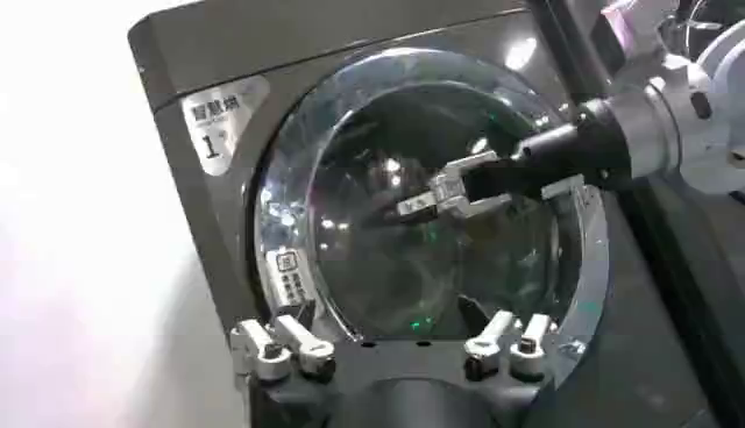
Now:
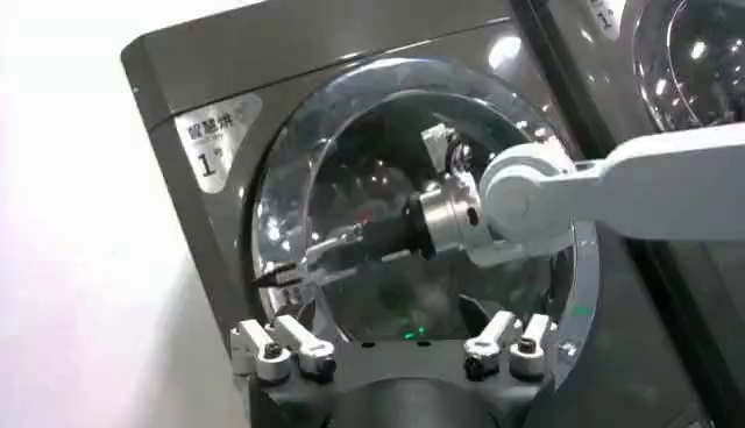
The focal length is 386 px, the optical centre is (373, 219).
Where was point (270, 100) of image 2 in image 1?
[277, 84]
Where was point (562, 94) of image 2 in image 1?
[577, 93]
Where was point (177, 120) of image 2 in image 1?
[182, 101]
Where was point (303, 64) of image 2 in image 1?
[311, 48]
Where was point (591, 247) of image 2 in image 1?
[601, 245]
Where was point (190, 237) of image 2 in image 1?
[192, 220]
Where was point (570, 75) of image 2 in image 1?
[584, 69]
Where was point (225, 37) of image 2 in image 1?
[233, 19]
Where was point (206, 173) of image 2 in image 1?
[210, 155]
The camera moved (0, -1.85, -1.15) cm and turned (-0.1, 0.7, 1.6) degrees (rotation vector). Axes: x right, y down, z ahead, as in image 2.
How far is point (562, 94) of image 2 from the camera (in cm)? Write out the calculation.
In image 1: (577, 93)
Lens distortion: small
Corrected for the turn = (577, 93) rotated by (0.1, -0.7, -1.6) degrees = (568, 87)
Shift in y = 87 − 94 = -7 px, too small to triangulate
Depth ≈ 77.9 cm
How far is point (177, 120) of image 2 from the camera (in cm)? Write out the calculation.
In image 1: (182, 101)
Lens distortion: small
Corrected for the turn = (182, 101) rotated by (0.1, -0.7, -1.6) degrees = (173, 105)
Shift in y = 105 − 120 = -15 px
Pixels from centre = 105 − 219 = -114 px
Depth = (focal length × move down − pixels from centre × move ahead) / shift = (386 × (-1.85) − (-114) × (-1.15)) / (-15) = (-714.1 − 131.1) / (-15) = -845.2 / (-15) = 56.3 cm
